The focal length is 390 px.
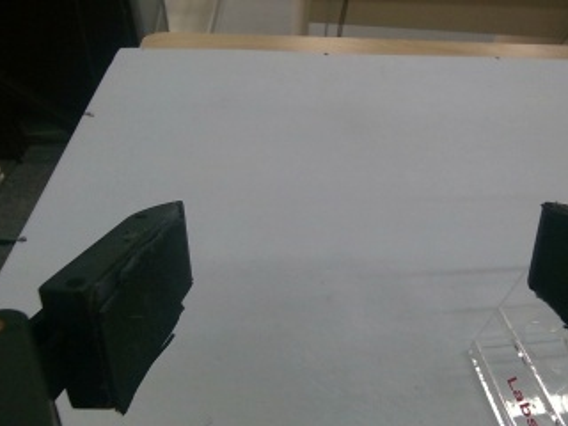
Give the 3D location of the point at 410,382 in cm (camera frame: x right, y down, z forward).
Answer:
(5.4, 7.2, 15.8)

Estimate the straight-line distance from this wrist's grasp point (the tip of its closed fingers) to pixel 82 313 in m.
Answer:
0.071

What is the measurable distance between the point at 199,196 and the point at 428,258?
0.453ft

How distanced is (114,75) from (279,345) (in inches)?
11.38

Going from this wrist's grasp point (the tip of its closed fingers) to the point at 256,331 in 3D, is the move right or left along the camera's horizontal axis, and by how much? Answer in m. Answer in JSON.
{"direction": "left", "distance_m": 0.032}

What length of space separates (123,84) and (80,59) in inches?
39.40

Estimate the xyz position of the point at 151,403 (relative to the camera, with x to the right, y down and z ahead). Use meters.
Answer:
(-0.050, 0.073, 0.152)

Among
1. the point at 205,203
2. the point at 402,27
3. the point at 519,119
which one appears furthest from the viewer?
the point at 402,27

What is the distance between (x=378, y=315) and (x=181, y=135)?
0.615 feet

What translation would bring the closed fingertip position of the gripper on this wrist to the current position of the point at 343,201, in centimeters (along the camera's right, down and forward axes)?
(1.7, -0.9, 12.8)

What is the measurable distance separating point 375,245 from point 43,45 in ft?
4.087

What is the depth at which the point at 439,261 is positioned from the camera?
20.5cm

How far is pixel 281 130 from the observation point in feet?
0.960

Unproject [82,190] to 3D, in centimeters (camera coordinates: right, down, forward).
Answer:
(-11.8, -1.3, 23.7)

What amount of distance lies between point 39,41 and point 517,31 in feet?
5.565

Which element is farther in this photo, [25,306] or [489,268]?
[489,268]

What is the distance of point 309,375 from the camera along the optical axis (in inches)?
6.33

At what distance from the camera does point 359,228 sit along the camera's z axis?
0.221 meters

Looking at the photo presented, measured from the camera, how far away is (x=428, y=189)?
0.249 metres

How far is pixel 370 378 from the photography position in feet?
0.523

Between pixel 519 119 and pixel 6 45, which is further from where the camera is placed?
pixel 6 45

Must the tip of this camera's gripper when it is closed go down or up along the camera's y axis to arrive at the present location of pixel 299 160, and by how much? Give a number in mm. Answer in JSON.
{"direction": "up", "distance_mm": 38}

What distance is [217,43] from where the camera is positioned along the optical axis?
0.447 m

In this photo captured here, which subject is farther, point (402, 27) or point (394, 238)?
point (402, 27)

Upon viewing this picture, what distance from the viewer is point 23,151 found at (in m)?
1.315

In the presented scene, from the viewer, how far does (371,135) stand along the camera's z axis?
0.965 feet

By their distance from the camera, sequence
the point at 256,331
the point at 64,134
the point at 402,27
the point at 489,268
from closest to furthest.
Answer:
1. the point at 256,331
2. the point at 489,268
3. the point at 64,134
4. the point at 402,27
